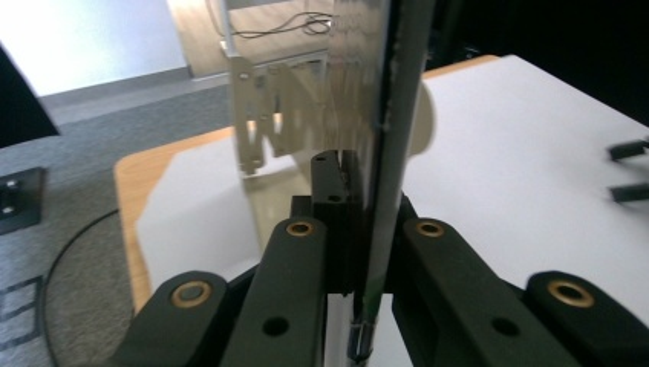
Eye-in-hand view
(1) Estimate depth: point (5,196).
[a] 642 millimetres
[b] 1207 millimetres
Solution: b
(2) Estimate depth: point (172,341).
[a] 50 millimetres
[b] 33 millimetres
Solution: a
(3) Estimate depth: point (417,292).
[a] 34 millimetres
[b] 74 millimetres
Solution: b
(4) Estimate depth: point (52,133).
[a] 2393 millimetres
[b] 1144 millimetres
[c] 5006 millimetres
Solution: b
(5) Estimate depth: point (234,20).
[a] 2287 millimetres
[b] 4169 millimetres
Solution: a
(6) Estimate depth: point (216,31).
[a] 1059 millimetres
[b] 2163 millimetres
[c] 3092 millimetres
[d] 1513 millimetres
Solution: b
